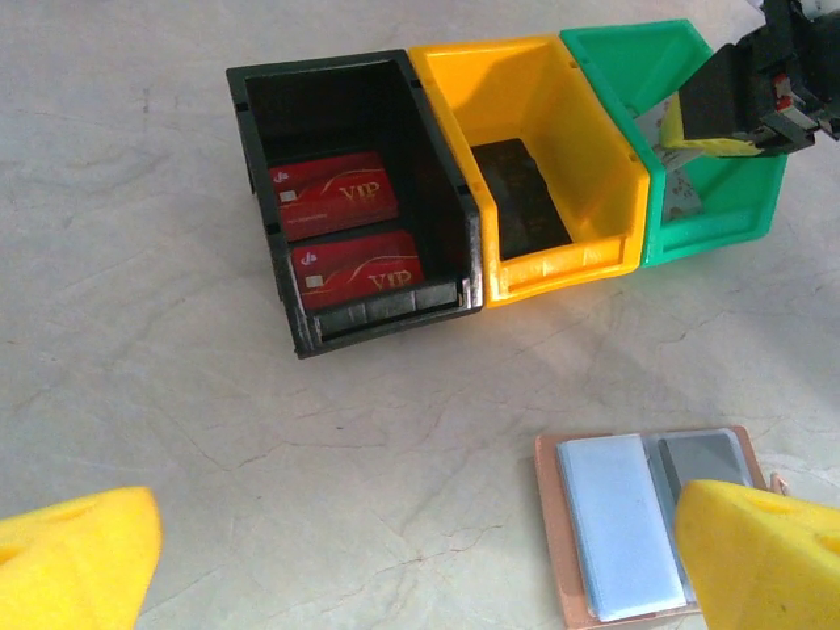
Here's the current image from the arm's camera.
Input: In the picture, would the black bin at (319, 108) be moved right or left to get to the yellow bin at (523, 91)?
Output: right
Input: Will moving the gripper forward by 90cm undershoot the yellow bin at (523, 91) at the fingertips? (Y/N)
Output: N
